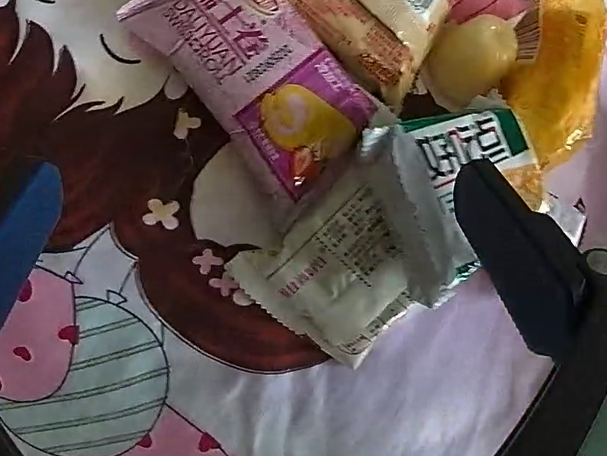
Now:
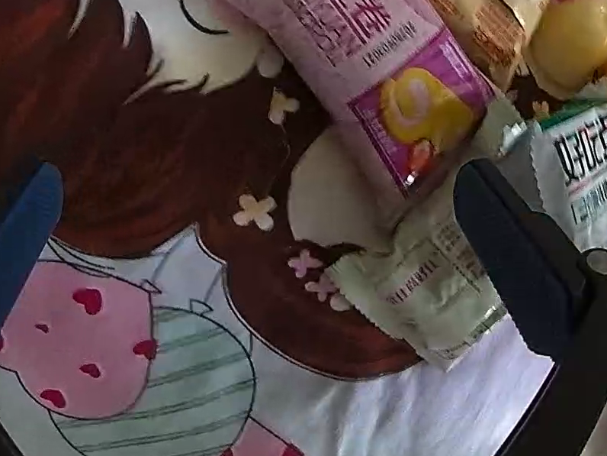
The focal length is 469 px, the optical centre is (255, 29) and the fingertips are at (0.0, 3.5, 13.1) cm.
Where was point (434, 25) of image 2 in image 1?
[310, 47]
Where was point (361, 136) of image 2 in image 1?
[249, 145]
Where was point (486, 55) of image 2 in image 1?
[375, 75]
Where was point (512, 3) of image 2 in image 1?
[396, 28]
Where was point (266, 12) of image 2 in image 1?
[166, 42]
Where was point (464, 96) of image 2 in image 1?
[343, 109]
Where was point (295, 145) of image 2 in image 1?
[198, 157]
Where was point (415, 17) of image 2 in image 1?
[291, 41]
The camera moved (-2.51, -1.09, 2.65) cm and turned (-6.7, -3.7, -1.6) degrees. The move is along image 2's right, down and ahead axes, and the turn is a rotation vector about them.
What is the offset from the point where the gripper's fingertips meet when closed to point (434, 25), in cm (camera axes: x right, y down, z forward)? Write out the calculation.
Match in image 1: (310, 47)
Lens distortion: too large to triangulate
Estimated depth: about 13.9 cm
Right of the camera: about 5.6 cm
Down from the camera: about -0.1 cm
From the fingertips = (right, down, depth) - fingertips = (5.6, -0.1, 13.9) - (0.0, 3.5, 13.1) = (5.6, -3.6, 0.8) cm
Would closing now pinch that exact spot? no
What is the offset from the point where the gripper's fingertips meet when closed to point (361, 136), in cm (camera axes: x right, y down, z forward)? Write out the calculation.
Match in image 1: (249, 145)
Lens distortion: small
Without the rotation = (249, 145) rotated by (6.7, 3.7, 1.6) degrees = (277, 88)
Disparity in x = 277 - 361 = -84 px
Pixels from centre = 277 - 255 = 22 px
Depth = (focal length * move right - pixels from centre * move ahead) / disparity = (469 * (-2.51) - 22 * 2.65) / (-84) = (-1177.19 - 58.3) / (-84) = -1235.49 / (-84) = 14.7 cm
Right of the camera: about 3.5 cm
Down from the camera: about 3.5 cm
From the fingertips = (right, down, depth) - fingertips = (3.5, 3.5, 14.7) - (0.0, 3.5, 13.1) = (3.5, 0.0, 1.6) cm
Would closing now pinch that exact spot? no
